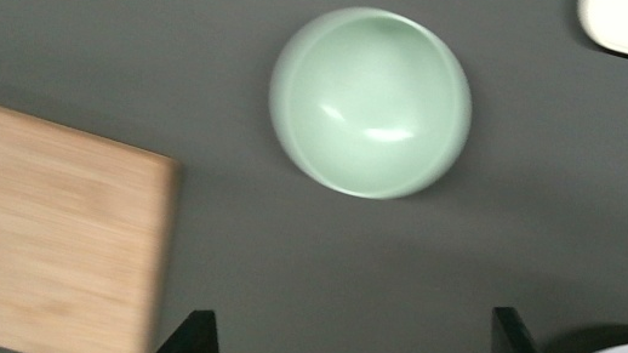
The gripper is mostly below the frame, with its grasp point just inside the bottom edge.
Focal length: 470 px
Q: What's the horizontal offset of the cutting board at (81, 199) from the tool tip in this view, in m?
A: Left: 0.262 m
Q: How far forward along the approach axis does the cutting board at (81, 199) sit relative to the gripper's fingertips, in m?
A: 0.255 m
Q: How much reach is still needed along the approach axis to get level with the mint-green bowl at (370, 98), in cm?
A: 23.2 cm
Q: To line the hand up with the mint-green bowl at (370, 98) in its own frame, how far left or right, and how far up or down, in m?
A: Left: 0.003 m, then up: 0.094 m
